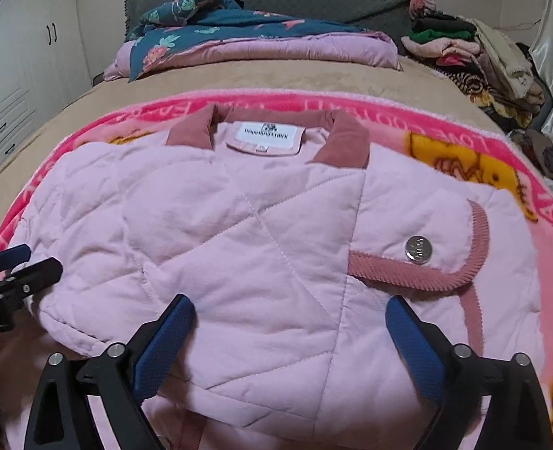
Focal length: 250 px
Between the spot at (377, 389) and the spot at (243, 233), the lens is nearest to the spot at (377, 389).
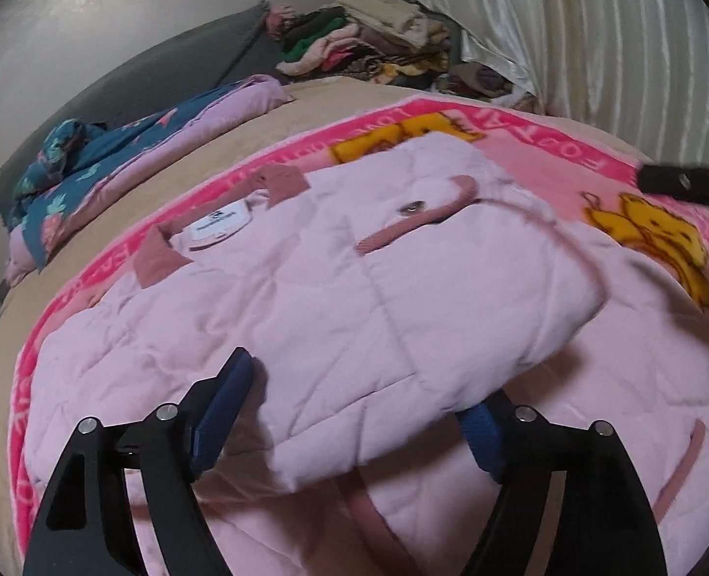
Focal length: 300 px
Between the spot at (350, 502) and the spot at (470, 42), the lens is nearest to the spot at (350, 502).
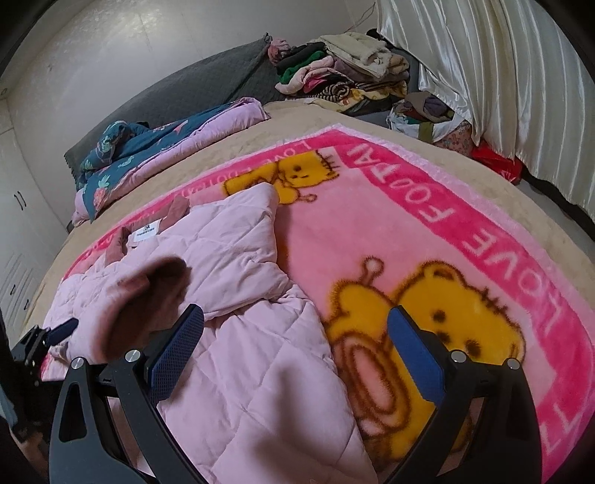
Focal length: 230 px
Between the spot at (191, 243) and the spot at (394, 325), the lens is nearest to the spot at (394, 325).
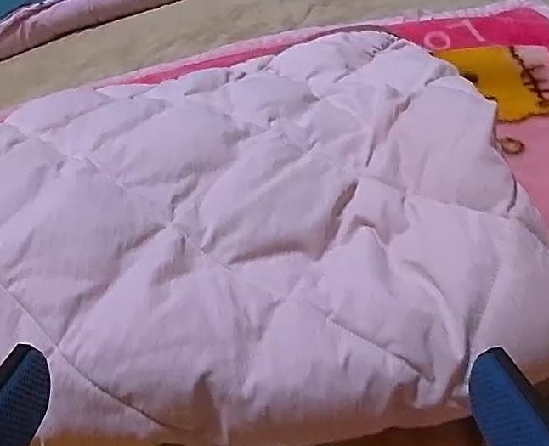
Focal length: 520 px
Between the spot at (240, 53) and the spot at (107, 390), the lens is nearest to the spot at (107, 390).
